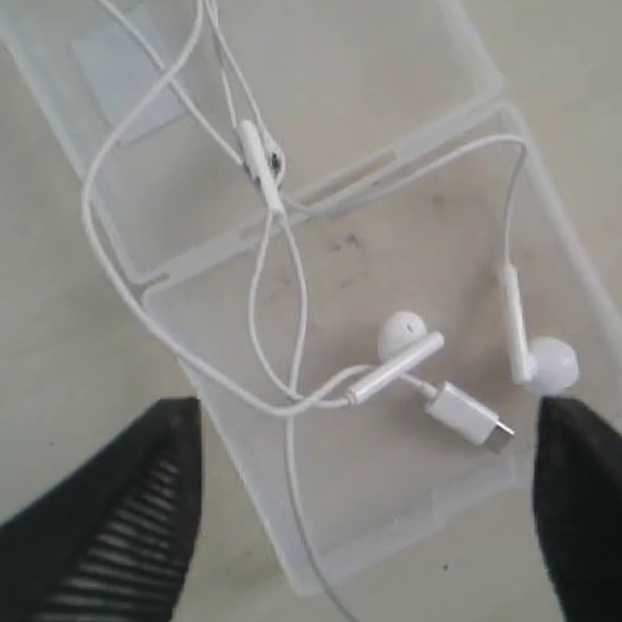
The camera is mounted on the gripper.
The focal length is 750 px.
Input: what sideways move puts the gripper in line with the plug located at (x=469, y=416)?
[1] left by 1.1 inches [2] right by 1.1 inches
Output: [2]
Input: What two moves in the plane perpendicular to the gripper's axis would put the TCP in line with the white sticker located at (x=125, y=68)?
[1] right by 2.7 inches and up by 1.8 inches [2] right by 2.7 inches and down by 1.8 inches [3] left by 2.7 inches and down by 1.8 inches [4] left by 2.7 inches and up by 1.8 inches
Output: [4]
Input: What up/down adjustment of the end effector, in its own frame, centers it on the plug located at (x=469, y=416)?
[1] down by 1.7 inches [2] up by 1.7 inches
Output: [1]
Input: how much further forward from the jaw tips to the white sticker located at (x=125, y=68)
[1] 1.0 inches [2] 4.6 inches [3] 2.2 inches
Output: [2]
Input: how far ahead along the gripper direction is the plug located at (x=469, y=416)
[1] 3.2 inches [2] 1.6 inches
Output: [1]
